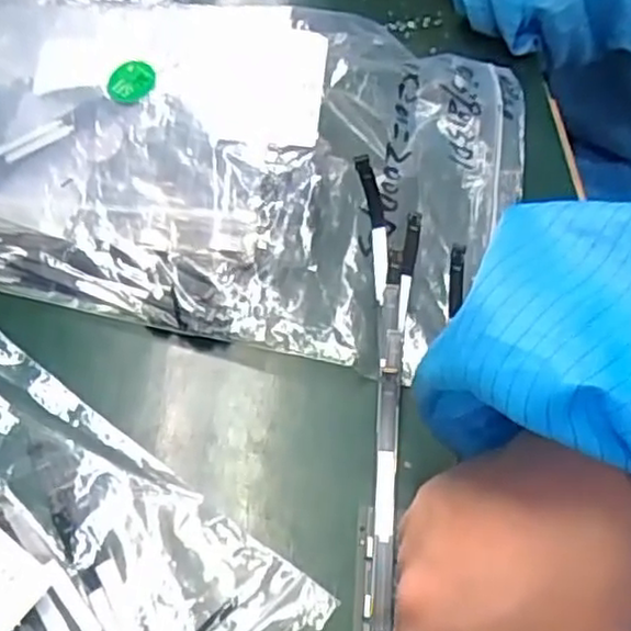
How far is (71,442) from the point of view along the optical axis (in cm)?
30.0

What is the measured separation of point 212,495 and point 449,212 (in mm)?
185

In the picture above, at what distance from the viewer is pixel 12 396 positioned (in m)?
0.309

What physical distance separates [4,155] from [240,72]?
12.5 cm

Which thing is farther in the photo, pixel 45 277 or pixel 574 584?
pixel 45 277

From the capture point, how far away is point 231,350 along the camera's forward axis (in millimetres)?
345

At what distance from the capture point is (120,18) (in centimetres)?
39.4

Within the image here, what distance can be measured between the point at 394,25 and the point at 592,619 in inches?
16.61

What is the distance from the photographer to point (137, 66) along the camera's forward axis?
1.243 ft

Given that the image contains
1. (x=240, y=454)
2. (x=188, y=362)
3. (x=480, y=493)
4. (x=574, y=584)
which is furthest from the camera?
(x=188, y=362)

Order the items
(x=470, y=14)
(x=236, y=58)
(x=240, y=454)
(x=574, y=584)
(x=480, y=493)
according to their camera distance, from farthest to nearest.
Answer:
1. (x=470, y=14)
2. (x=236, y=58)
3. (x=240, y=454)
4. (x=480, y=493)
5. (x=574, y=584)

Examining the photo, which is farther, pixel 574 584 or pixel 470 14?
pixel 470 14

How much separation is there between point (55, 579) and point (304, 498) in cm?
9.8

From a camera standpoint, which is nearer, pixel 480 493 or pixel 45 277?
pixel 480 493

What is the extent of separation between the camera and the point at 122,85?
376 millimetres

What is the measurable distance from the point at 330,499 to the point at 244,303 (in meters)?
0.097

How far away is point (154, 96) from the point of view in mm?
375

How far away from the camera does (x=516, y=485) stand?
0.723 feet

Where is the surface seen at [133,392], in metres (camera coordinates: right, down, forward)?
(-0.079, 0.033, 0.322)

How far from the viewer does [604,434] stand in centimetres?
18.6

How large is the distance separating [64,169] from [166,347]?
10.4 cm

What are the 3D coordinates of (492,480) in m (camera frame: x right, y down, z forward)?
(0.052, 0.049, 0.228)

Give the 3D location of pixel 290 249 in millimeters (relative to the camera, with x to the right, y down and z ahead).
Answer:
(-13, -31, 364)
